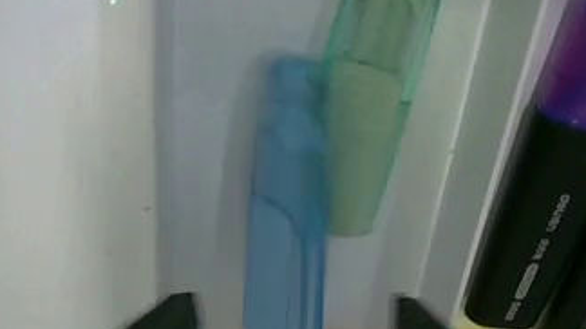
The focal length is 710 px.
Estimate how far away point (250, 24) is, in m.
0.174
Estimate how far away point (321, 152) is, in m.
0.176
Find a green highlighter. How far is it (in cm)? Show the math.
Pixel: (380, 33)
Edges: (326, 63), (414, 88)
Span in the image = sqrt((414 - 326)^2 + (88 - 63)^2) = 91 px
Real span ≈ 2.3 cm
Distance = focal length * real span / span in the image = 710 * 2.3 / 91 = 17.9 cm
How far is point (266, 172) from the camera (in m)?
0.177
